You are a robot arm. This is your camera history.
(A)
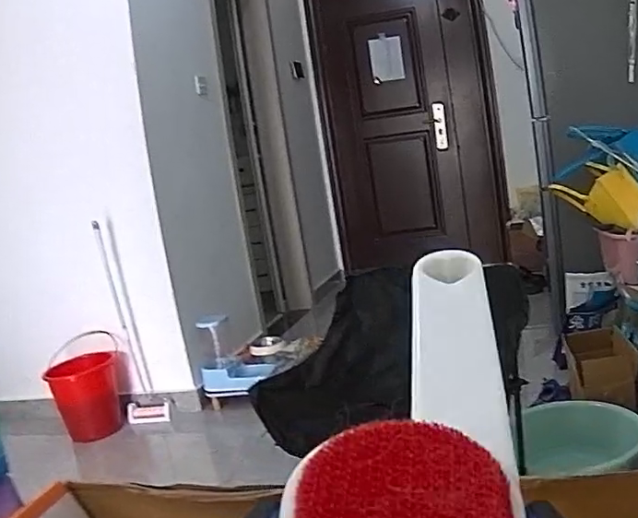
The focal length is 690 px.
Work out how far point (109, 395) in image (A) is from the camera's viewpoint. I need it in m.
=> 2.64 metres
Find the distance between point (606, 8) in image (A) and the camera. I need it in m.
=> 2.38 metres
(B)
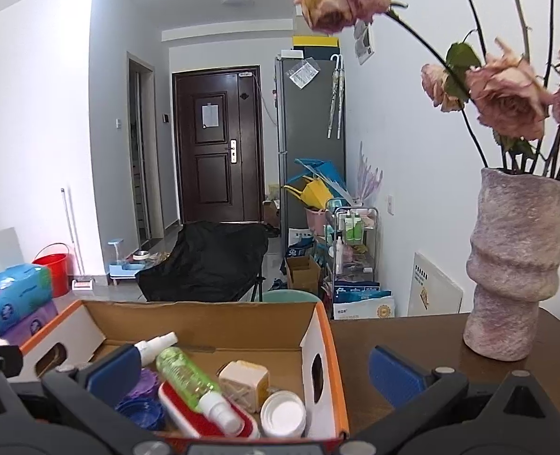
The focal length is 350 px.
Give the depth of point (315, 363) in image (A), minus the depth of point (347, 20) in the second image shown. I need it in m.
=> 1.28 metres
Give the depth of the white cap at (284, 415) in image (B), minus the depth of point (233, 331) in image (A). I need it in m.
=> -2.81 metres
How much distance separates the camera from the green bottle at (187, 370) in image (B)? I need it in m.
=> 0.28 metres
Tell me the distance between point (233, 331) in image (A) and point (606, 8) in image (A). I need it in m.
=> 2.10 metres
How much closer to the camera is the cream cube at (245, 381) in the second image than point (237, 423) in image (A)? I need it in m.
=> 2.20 metres
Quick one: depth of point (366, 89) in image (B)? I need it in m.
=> 2.02 metres
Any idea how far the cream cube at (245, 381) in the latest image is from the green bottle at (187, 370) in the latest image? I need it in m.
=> 0.06 metres
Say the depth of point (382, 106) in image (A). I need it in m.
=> 4.38 metres
